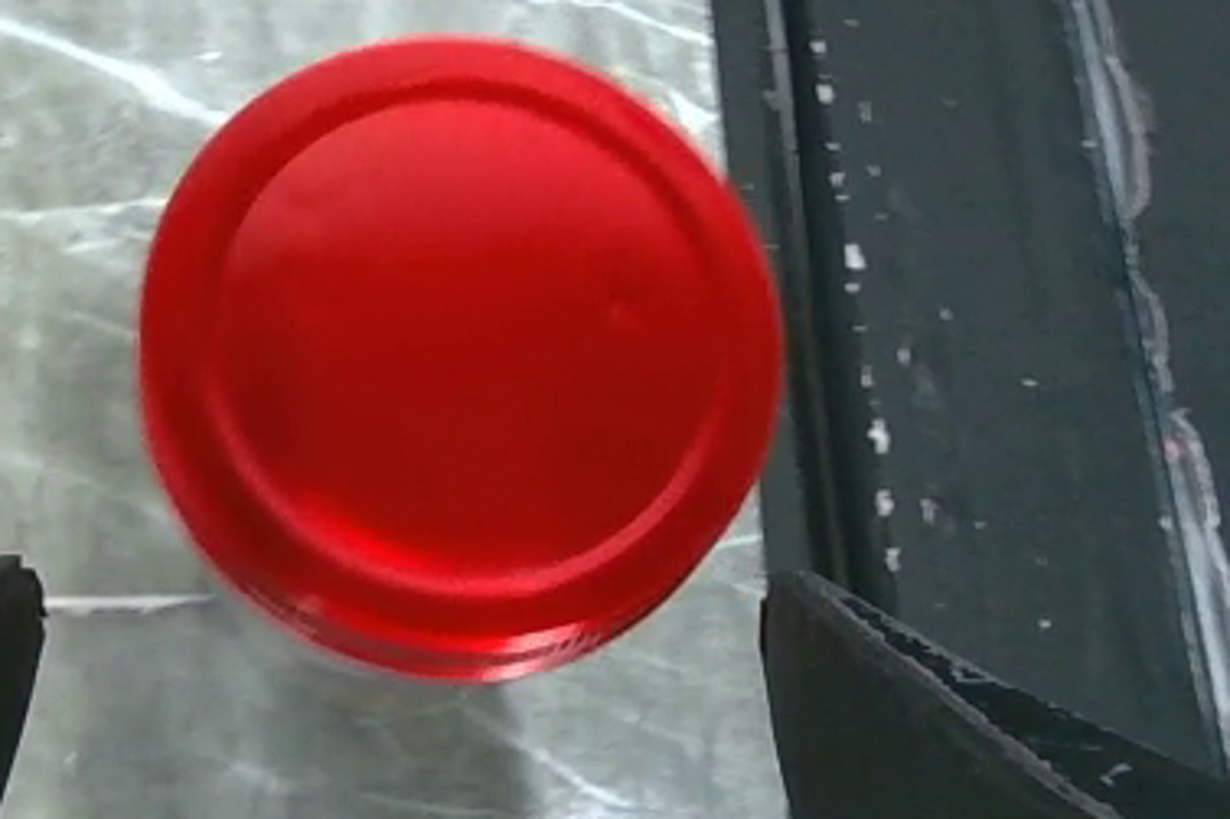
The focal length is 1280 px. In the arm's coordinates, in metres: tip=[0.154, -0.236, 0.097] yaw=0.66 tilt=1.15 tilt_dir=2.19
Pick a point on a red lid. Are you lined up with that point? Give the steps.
Red lid: pixel (464, 321)
Spot straight below the gripper: (398, 597)
Offset right in the picture ~ 0.006 m
Offset up in the picture ~ 0.024 m
Picture right, in the arm's axes = (cos(yaw), sin(yaw)) = (cos(0.66), sin(0.66)) = (0.790, 0.613)
Picture up, in the arm's axes = (-sin(yaw), cos(yaw)) = (-0.613, 0.790)
Move = offset right * picture right + offset up * picture up = 0.006 * (0.790, 0.613) + 0.024 * (-0.613, 0.790) = (-0.010, 0.023) m
Goal = tip + move = (0.154, -0.236) + (-0.010, 0.023) = (0.144, -0.213) m
Length of the move = sqrt((-0.010)**2 + 0.023**2) = 0.025 m
Lined up (within 0.02 m)? 0.025 >= 0.02, so no
